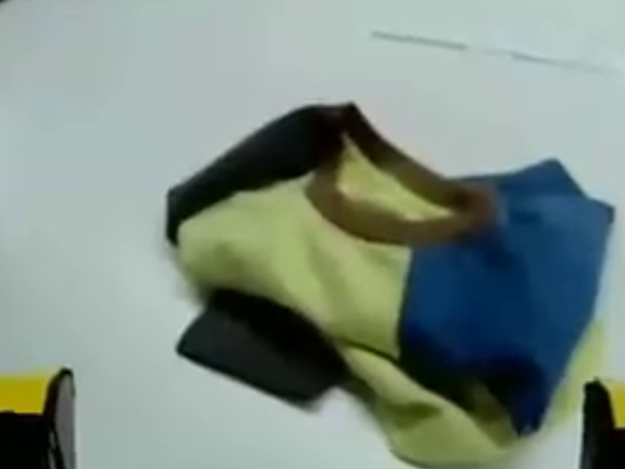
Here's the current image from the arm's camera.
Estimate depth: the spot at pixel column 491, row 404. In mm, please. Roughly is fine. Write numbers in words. two hundred one millimetres
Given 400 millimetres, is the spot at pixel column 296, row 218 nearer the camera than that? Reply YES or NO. YES
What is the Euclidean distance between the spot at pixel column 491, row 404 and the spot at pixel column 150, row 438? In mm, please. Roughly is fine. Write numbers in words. one hundred fifty-nine millimetres
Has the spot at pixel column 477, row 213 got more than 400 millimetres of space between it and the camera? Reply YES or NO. NO
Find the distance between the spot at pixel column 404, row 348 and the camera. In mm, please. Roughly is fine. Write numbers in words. two hundred seventeen millimetres
